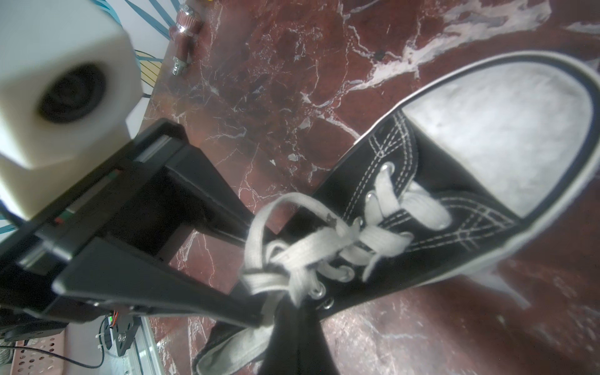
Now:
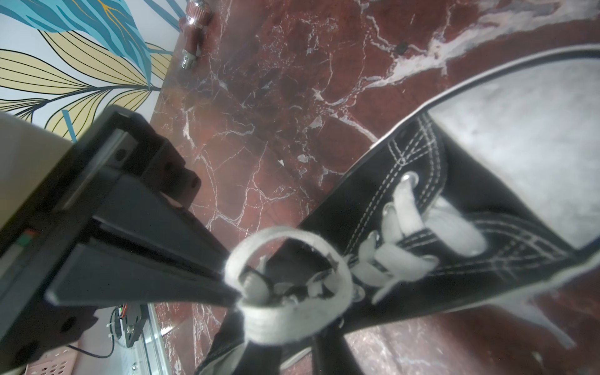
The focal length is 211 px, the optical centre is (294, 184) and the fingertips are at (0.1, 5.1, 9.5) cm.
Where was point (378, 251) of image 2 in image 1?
[362, 233]
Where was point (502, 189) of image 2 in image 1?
[462, 171]
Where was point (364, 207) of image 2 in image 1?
[349, 197]
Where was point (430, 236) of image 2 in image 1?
[405, 215]
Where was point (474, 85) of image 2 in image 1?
[439, 86]
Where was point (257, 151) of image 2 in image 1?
[249, 153]
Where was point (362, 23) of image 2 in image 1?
[345, 32]
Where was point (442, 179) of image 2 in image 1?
[414, 166]
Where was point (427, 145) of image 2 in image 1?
[401, 138]
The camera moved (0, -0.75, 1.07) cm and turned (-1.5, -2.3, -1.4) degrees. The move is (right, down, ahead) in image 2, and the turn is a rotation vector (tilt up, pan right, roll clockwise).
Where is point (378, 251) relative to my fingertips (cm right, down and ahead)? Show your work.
Match in image 1: (362, 233)
Lens distortion: small
Corrected for the turn = (362, 233) rotated by (1.5, 2.3, 1.4) degrees = (370, 230)
Parallax in y = 230 - 251 = -21 px
Pixels from centre = 230 - 184 = 46 px
Depth = (focal length * move down - pixels from centre * move ahead) / parallax = (211 * (-0.75) - 46 * 1.07) / (-21) = (-158.25 - 49.22) / (-21) = -207.47 / (-21) = 9.9 cm
Right of the camera ~ 3.9 cm
Down from the camera ~ 2.9 cm
From the fingertips = (right, down, depth) - fingertips = (3.9, 2.9, 9.9) - (0.1, 5.1, 9.5) = (3.8, -2.2, 0.4) cm
Would closing now pinch that exact spot? maybe
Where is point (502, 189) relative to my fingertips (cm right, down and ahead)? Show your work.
Match in image 1: (462, 171)
Lens distortion: small
Corrected for the turn = (462, 171) rotated by (1.5, 2.3, 1.4) degrees = (477, 169)
Parallax in x = 477 - 502 = -25 px
Pixels from centre = 477 - 294 = 183 px
Depth = (focal length * move right - pixels from centre * move ahead) / parallax = (211 * 0 - 183 * 1.07) / (-25) = (0 - 195.81) / (-25) = -195.81 / (-25) = 7.8 cm
Right of the camera = (x - centre x) * depth / focal length = (502 - 294) * 7.8 / 211 = 7.7 cm
Down from the camera = (y - centre y) * depth / focal length = (189 - 184) * 7.8 / 211 = 0.2 cm
From the fingertips = (right, down, depth) - fingertips = (7.7, 0.2, 7.8) - (0.1, 5.1, 9.5) = (7.6, -4.9, -1.7) cm
Would closing now pinch that exact spot? no
